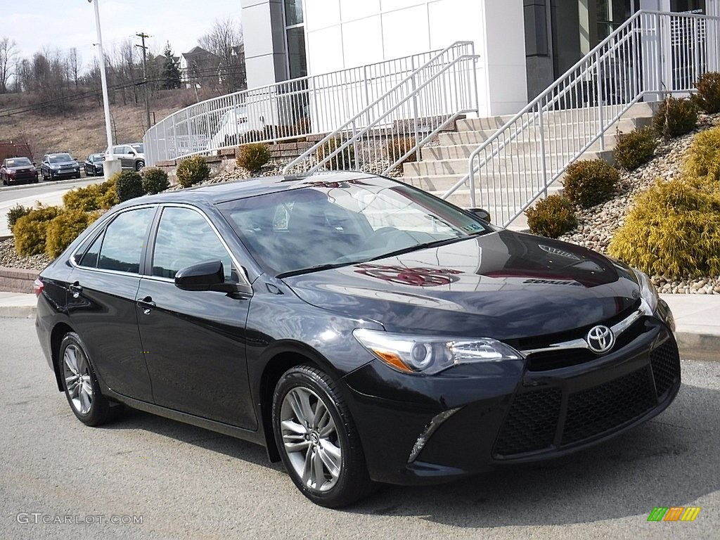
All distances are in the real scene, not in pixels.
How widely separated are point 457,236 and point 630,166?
7.00 meters

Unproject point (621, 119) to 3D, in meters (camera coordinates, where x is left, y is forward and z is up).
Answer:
(-3.81, 12.84, 2.20)

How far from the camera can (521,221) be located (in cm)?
1155

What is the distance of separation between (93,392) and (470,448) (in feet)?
11.3

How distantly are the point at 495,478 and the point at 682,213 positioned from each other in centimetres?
547

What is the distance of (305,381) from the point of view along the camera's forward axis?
4316 mm

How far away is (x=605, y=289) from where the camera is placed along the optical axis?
14.5 ft

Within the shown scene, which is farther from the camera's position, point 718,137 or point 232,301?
point 718,137

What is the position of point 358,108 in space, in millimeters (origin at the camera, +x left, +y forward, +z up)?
(22, 18438, 3375)

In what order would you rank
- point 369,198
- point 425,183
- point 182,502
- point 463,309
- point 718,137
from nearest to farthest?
1. point 463,309
2. point 182,502
3. point 369,198
4. point 718,137
5. point 425,183

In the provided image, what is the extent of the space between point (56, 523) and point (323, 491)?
1518mm

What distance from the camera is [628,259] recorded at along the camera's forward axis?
9047mm

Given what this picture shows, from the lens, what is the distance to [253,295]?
478 centimetres

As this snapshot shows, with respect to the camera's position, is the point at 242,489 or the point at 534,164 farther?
the point at 534,164

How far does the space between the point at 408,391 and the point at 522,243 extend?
5.74 ft

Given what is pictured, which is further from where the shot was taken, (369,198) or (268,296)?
(369,198)

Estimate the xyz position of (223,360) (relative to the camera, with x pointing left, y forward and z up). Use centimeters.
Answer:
(75, 485, -50)

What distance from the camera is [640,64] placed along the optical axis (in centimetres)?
1348

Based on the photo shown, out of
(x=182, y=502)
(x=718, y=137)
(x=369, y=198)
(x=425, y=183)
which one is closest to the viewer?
(x=182, y=502)

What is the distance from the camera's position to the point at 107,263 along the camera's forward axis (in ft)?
20.5

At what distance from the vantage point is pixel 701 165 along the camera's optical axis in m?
10.6

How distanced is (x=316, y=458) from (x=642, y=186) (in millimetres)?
8086

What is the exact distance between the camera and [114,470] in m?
5.51
